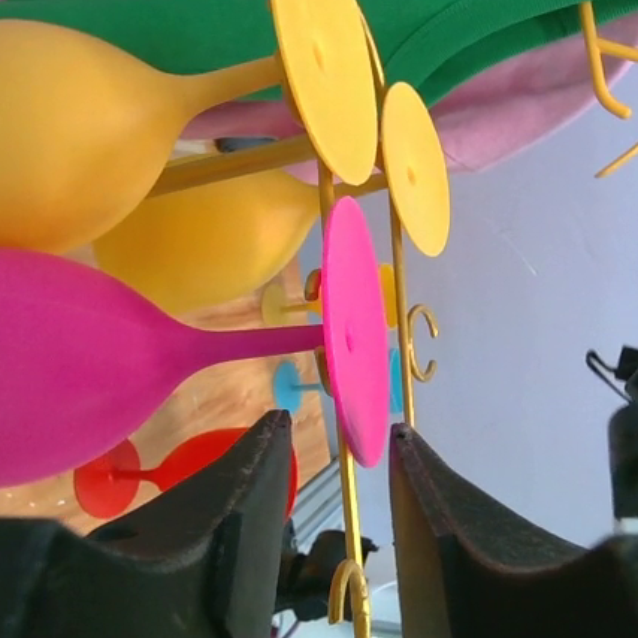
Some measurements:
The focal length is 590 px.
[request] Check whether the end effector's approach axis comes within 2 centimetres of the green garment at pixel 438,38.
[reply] no
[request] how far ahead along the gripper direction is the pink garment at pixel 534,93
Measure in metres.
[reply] 0.28 metres or so.
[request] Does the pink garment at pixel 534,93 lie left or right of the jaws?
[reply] Pretty sure it's right.
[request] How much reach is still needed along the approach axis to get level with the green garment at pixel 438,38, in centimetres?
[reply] Approx. 26 centimetres.
